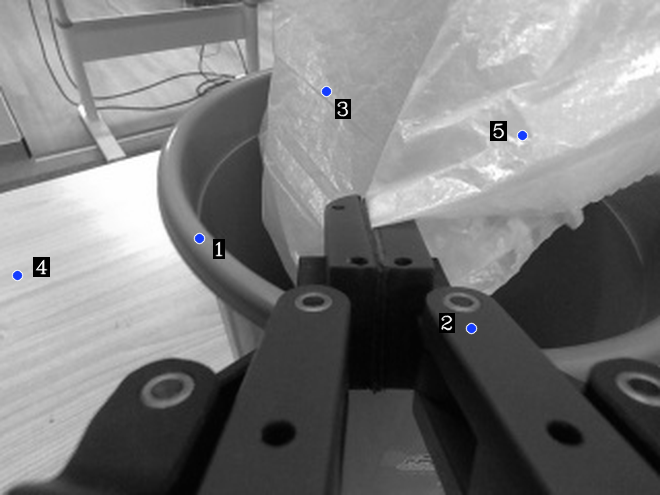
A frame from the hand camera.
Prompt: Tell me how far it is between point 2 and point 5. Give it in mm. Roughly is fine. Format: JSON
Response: {"result_mm": 72}

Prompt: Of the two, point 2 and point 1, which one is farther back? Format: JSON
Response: {"result": "point 1"}

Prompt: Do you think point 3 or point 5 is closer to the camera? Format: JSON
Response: {"result": "point 5"}

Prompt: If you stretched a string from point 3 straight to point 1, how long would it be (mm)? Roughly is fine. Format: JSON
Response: {"result_mm": 72}

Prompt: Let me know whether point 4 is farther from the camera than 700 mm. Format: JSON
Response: {"result": false}

